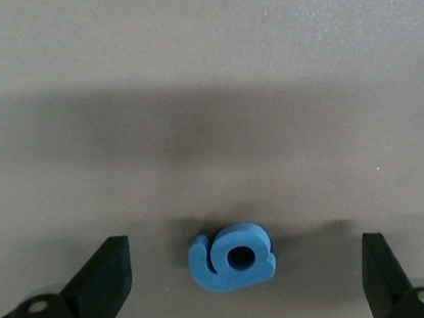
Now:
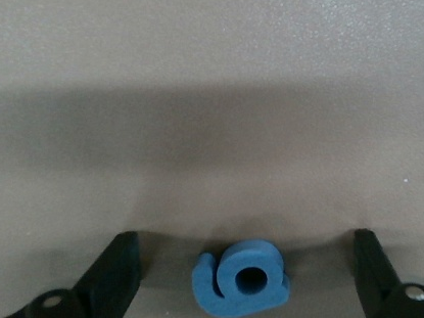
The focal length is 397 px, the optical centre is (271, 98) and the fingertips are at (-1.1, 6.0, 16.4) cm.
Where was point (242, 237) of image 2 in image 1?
[233, 220]
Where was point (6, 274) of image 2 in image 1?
[22, 256]
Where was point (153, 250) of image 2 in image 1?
[155, 232]
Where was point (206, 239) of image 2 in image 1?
[201, 222]
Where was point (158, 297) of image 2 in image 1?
[159, 273]
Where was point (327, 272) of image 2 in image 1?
[310, 250]
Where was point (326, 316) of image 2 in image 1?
[309, 290]
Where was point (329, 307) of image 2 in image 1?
[312, 281]
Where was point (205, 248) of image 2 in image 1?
[200, 230]
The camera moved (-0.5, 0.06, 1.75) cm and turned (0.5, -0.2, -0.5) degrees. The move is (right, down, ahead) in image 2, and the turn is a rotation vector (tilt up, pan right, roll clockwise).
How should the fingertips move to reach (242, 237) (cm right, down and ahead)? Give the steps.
In image 1: (233, 220)
Lens distortion: small
Without the rotation = (233, 220) rotated by (-0.5, 0.2, 0.5) degrees = (233, 223)
Parallax in y = 223 − 237 = -14 px
Pixels from centre = 223 − 98 = 125 px
Depth = (focal length × move down − pixels from centre × move ahead) ÷ parallax = (397 × 0.06 − 125 × 1.75) ÷ (-14) = (23.82 − 218.75) ÷ (-14) = -194.93 ÷ (-14) = 13.9 cm
Right of the camera = (x − centre x) × depth ÷ focal length = (242 − 271) × 13.9 ÷ 397 = -1.0 cm
Down from the camera = (y − centre y) × depth ÷ focal length = (237 − 98) × 13.9 ÷ 397 = 4.9 cm
From the fingertips = (right, down, depth) − fingertips = (-1.0, 4.9, 13.9) − (-1.1, 6.0, 16.4) = (0.1, -1.1, -2.5) cm
Between the fingers? maybe
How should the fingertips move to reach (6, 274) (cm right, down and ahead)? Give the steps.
In image 1: (22, 256)
Lens distortion: small
Without the rotation = (22, 256) rotated by (-0.5, 0.2, 0.5) degrees = (22, 257)
Parallax in y = 257 − 274 = -17 px
Pixels from centre = 257 − 98 = 159 px
Depth = (focal length × move down − pixels from centre × move ahead) ÷ parallax = (397 × 0.06 − 159 × 1.75) ÷ (-17) = (23.82 − 278.25) ÷ (-17) = -254.43 ÷ (-17) = 15.0 cm
Right of the camera ≈ -10.2 cm
Down from the camera ≈ 6.7 cm
From the fingertips = (right, down, depth) − fingertips = (-10.2, 6.7, 15.0) − (-1.1, 6.0, 16.4) = (-9.1, 0.7, -1.4) cm
Between the fingers? no
